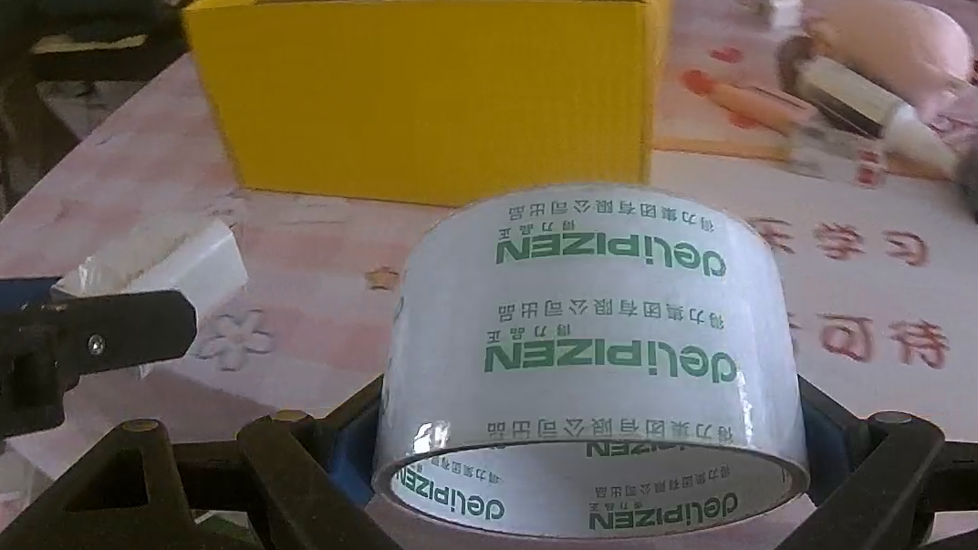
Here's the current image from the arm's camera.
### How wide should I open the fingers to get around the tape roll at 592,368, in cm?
about 6.4 cm

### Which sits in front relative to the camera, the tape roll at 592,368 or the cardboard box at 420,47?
the tape roll

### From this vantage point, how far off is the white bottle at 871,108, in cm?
about 37.9 cm

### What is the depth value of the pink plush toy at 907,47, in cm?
about 37.8 cm

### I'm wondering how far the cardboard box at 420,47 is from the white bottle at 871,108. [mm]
about 259 mm

